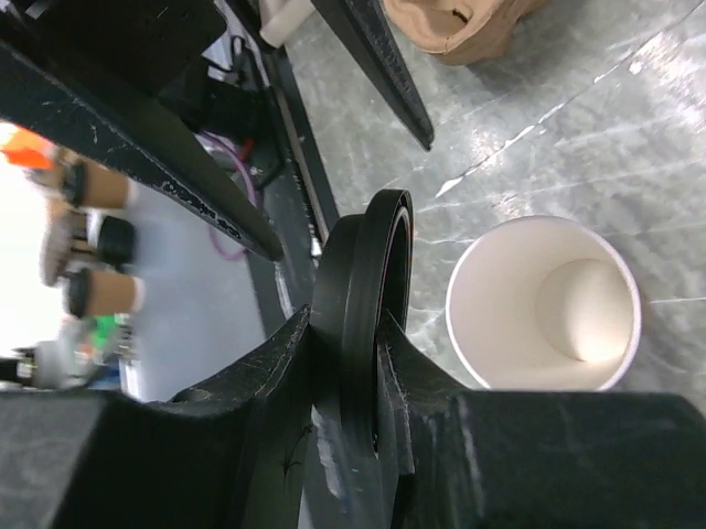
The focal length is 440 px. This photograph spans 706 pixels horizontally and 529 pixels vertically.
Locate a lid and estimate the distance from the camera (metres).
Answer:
(364, 259), 0.116 metres

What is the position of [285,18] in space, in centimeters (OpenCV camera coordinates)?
(-8.7, -28.0, 49.4)

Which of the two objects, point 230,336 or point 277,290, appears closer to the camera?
point 277,290

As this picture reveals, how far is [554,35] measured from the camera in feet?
0.96

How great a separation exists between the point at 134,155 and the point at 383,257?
0.07 meters

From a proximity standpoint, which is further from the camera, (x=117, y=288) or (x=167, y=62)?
(x=117, y=288)

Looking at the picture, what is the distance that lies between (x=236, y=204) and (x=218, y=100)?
40.8 centimetres

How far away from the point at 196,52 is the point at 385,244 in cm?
10.3

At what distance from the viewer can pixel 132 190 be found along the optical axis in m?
0.83

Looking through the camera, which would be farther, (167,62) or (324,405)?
(167,62)

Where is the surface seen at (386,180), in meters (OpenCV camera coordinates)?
(0.023, -0.073, 0.389)

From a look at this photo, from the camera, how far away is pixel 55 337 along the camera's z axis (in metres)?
0.96

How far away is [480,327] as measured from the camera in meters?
0.24

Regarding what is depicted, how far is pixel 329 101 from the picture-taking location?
17.88 inches

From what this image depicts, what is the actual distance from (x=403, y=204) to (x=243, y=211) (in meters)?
0.05

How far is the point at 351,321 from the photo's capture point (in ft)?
0.36

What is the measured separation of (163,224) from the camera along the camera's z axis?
0.72 m

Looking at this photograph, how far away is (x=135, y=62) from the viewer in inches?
5.50
